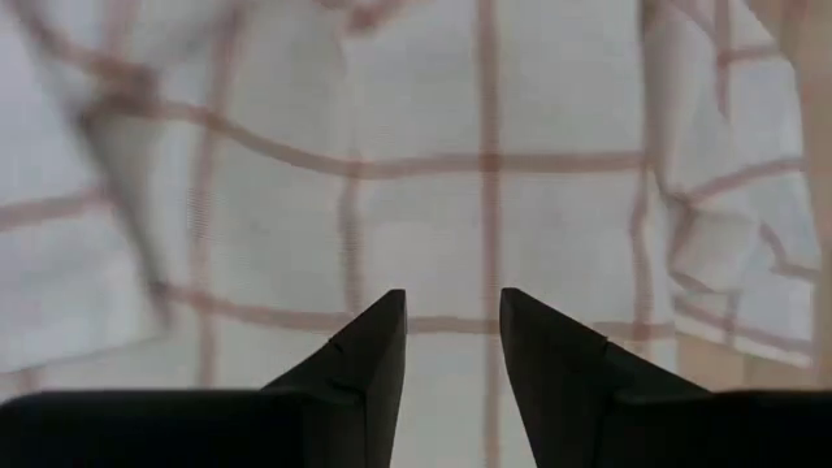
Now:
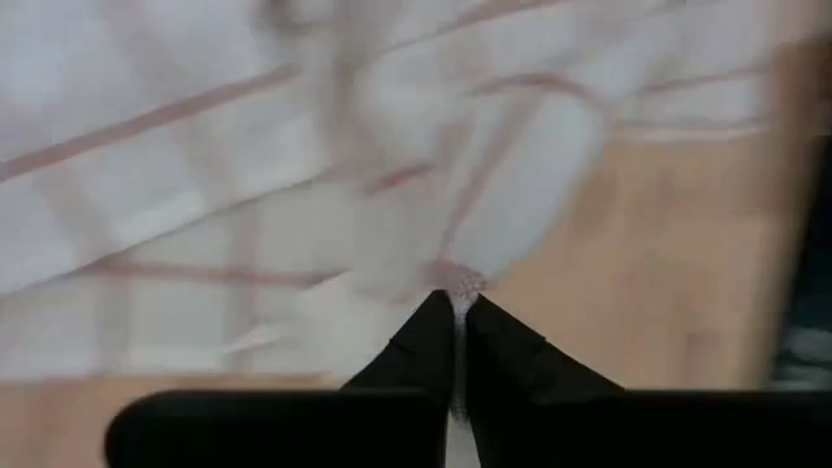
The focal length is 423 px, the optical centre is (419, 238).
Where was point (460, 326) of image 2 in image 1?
on the gripper
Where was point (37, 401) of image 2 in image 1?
out of view
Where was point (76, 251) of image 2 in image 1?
out of view
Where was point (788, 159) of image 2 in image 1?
out of view
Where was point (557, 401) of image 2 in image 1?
on the gripper
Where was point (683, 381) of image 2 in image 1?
out of view
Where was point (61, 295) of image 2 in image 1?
out of view
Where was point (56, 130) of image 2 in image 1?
out of view
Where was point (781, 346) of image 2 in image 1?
out of view
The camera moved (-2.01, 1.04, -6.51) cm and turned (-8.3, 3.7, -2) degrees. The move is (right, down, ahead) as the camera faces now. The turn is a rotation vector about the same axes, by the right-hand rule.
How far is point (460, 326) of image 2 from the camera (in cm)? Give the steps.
Same point in image 1: it moves with the camera, so can't triangulate
Estimated depth ≈ 9.0 cm
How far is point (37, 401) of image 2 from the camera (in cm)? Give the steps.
Same point in image 1: out of view, so can't triangulate
Estimated depth ≈ 19.9 cm
